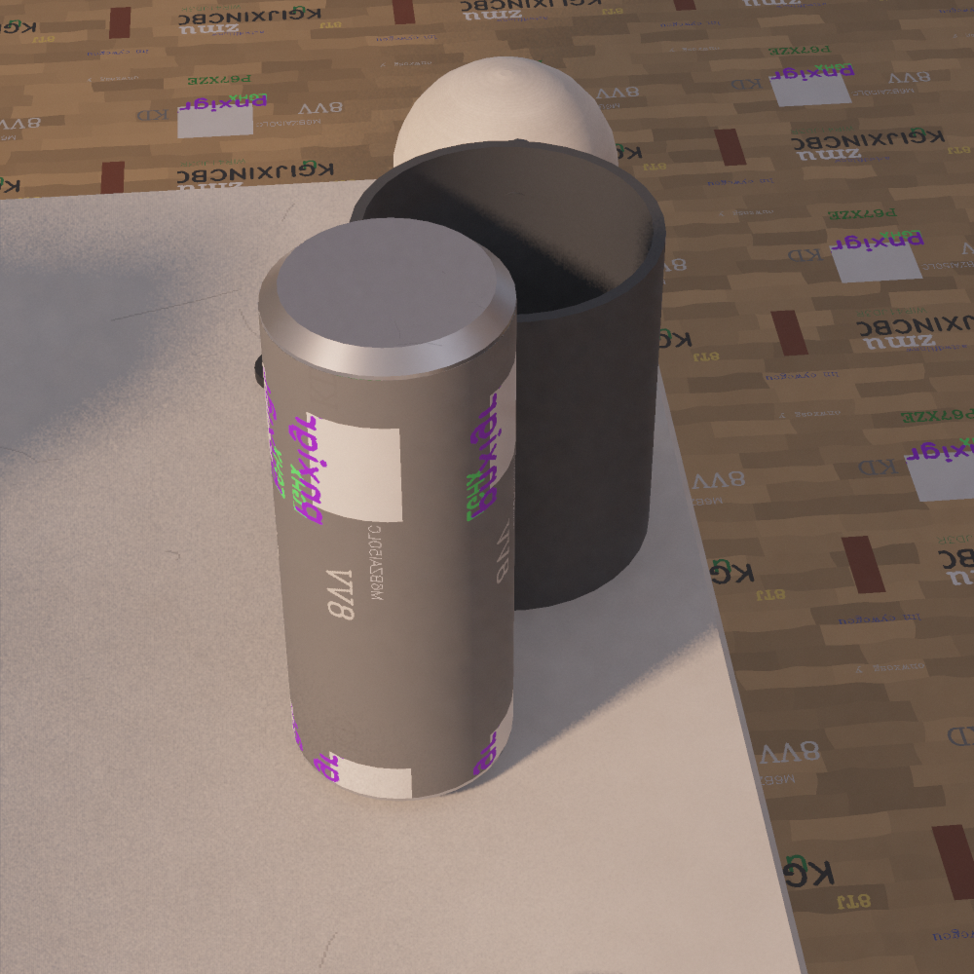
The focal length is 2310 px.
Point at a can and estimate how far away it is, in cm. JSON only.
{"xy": [394, 501], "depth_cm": 47.6}
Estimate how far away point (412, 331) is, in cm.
45.9
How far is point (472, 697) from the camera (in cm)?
52.4
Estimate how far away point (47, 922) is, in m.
0.52
